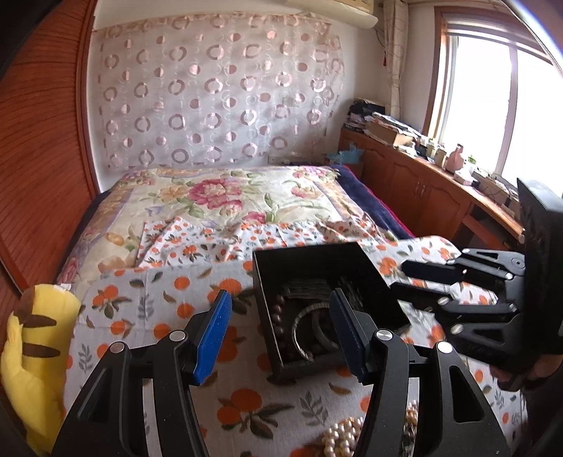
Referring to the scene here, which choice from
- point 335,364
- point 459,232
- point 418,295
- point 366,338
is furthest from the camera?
point 459,232

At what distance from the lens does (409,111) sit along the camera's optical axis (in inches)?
60.38

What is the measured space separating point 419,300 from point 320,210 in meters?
0.838

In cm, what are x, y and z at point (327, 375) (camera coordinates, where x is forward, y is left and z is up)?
(17.7, -4.5, -13.2)

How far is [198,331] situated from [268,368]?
0.133 meters

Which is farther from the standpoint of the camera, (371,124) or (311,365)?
(371,124)

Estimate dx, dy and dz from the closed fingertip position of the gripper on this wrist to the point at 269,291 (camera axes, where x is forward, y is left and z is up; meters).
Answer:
(0.111, 0.014, -0.024)

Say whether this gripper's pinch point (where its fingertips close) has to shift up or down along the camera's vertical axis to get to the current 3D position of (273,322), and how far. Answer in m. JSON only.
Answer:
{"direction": "down", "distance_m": 0.050}

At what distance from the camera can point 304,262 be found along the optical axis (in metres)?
0.247

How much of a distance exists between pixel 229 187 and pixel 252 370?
98.0cm

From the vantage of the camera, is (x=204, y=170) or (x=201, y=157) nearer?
(x=204, y=170)

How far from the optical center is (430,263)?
160 mm

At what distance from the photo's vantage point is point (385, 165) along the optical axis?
1549 mm

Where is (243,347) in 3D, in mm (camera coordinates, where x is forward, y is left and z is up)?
(195, 38, -108)

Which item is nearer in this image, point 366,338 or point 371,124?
point 366,338

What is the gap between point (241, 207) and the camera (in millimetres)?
914

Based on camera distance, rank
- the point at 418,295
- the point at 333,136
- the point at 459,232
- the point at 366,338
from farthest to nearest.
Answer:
1. the point at 333,136
2. the point at 459,232
3. the point at 418,295
4. the point at 366,338

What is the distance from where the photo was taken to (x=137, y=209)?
2.581 feet

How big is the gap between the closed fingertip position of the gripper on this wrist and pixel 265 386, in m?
0.107

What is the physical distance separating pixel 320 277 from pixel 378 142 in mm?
1753

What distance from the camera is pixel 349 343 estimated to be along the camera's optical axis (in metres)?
0.078

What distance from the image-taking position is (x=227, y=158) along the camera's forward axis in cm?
187.7

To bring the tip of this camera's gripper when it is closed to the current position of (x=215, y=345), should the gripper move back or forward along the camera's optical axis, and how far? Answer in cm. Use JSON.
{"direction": "back", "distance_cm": 4.5}

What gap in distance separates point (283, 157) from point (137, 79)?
161.2cm

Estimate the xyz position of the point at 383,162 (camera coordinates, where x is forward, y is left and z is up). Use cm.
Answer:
(156.7, -84.6, 63.8)

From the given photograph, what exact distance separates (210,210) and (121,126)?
1473 millimetres

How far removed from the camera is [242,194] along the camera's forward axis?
100.3cm
